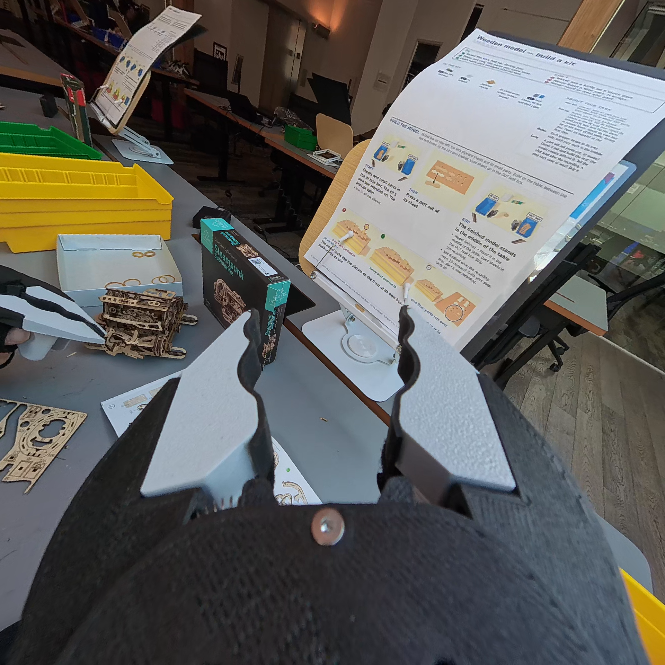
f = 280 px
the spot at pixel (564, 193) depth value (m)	0.300
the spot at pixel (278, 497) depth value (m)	0.329
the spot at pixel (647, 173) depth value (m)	2.844
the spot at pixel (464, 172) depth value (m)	0.352
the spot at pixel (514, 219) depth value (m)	0.325
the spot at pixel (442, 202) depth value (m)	0.368
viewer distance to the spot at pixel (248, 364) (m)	0.100
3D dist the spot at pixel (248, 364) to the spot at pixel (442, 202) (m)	0.369
